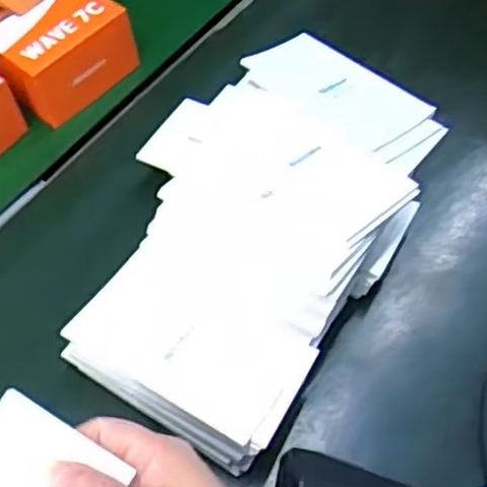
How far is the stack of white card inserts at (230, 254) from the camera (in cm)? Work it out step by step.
Edge pixels: (360, 63), (132, 407)
Physical size ≈ 25.7 cm
Size in pixels = √((360 − 132)² + (407 − 63)²) = 413 px
Focal length ≈ 710 px
Depth = focal length × physical size ÷ size in pixels = 710 × 25.7 ÷ 413 = 44.2 cm
